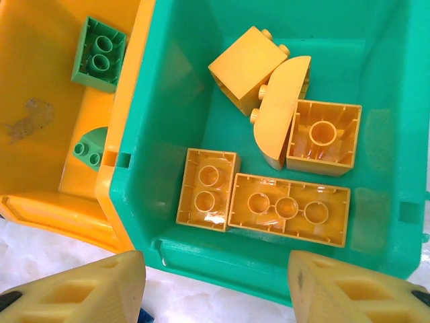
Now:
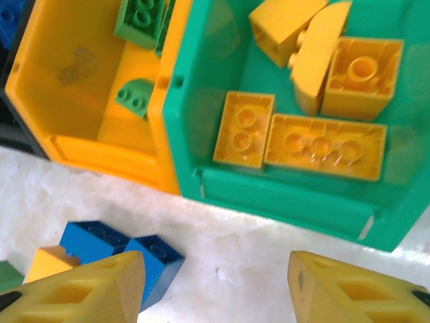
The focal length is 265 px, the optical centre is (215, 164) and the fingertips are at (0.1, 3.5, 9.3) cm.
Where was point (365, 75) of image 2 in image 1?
[326, 140]
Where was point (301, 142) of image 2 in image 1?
[266, 203]
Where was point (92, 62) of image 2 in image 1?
[48, 112]
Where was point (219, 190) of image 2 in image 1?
[181, 260]
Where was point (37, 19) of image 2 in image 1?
out of view
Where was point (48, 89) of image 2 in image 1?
out of view
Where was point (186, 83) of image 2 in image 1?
[133, 161]
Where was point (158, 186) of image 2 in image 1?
[118, 250]
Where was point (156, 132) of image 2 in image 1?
[106, 209]
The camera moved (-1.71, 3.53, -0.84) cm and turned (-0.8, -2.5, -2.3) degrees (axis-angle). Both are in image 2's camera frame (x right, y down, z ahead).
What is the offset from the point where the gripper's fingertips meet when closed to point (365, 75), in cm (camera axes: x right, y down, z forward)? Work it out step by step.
Match in image 1: (326, 140)
Lens distortion: small
With the camera's turn undone = (326, 140) rotated by (0.8, 2.5, 2.3) degrees = (341, 141)
Parallax in y = 141 - 75 = 66 px
Pixels from centre = 141 - 164 = -23 px
Depth = (focal length * move down - pixels from centre * move ahead) / parallax = (265 * 3.53 - (-23) * (-0.84)) / 66 = (935.45 - 19.32) / 66 = 916.13 / 66 = 13.9 cm
Right of the camera = (x - centre x) * depth / focal length = (365 - 215) * 13.9 / 265 = 7.9 cm
Down from the camera = (y - centre y) * depth / focal length = (75 - 164) * 13.9 / 265 = -4.7 cm
From the fingertips = (right, down, depth) - fingertips = (7.9, -4.7, 13.9) - (0.1, 3.5, 9.3) = (7.8, -8.2, 4.6) cm
Between the fingers? no
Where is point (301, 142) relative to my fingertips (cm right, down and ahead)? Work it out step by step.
Match in image 1: (266, 203)
Lens distortion: small
With the camera's turn undone = (266, 203) rotated by (0.8, 2.5, 2.3) degrees = (276, 202)
Parallax in y = 202 - 142 = 60 px
Pixels from centre = 202 - 164 = 38 px
Depth = (focal length * move down - pixels from centre * move ahead) / parallax = (265 * 3.53 - 38 * (-0.84)) / 60 = (935.45 - (-31.92)) / 60 = 967.37 / 60 = 16.1 cm
Right of the camera = (x - centre x) * depth / focal length = (301 - 215) * 16.1 / 265 = 5.2 cm
Down from the camera = (y - centre y) * depth / focal length = (142 - 164) * 16.1 / 265 = -1.3 cm
From the fingertips = (right, down, depth) - fingertips = (5.2, -1.3, 16.1) - (0.1, 3.5, 9.3) = (5.1, -4.8, 6.8) cm
Between the fingers? no
